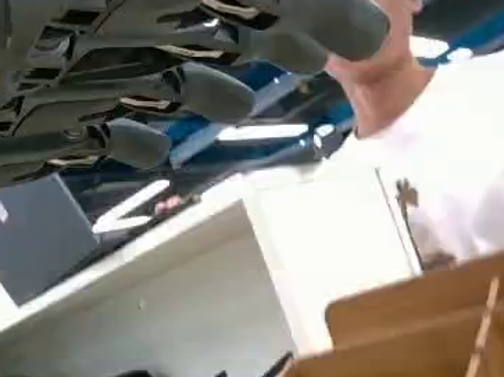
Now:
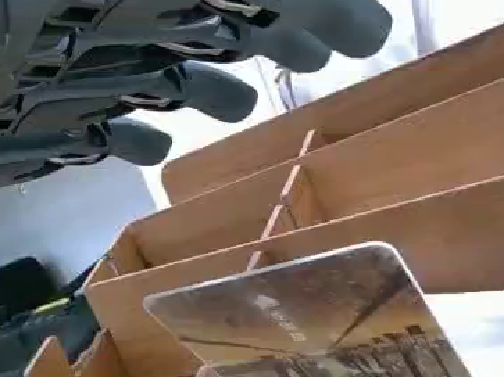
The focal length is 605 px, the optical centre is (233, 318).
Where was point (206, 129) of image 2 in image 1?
[340, 263]
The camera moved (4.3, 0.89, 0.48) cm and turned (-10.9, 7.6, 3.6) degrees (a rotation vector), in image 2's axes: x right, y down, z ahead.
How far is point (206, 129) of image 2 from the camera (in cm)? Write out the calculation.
In image 1: (340, 263)
Lens distortion: small
Without the rotation = (340, 263) rotated by (10.9, -7.6, -3.6) degrees = (253, 141)
Shift in x = 253 − 206 = 47 px
Pixels from centre = 253 − 233 = 20 px
Depth = (focal length × move right − pixels from centre × move ahead) / shift = (605 × 4.3 − 20 × 0.48) / 47 = (2601.5 − 9.6) / 47 = 2591.9 / 47 = 55.1 cm
